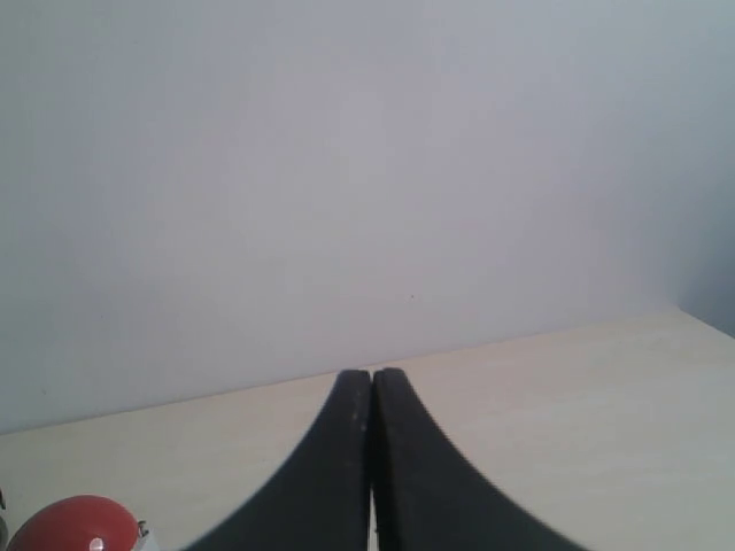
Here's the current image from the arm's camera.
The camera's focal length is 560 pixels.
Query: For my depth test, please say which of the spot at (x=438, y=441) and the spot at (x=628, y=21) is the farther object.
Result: the spot at (x=628, y=21)
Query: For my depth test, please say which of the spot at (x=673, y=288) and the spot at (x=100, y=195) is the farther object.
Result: the spot at (x=673, y=288)
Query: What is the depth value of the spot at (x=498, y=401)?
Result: 57.5cm
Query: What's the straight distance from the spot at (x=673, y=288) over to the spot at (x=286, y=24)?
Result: 54.1cm
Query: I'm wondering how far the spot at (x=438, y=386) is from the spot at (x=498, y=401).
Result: 7.3cm
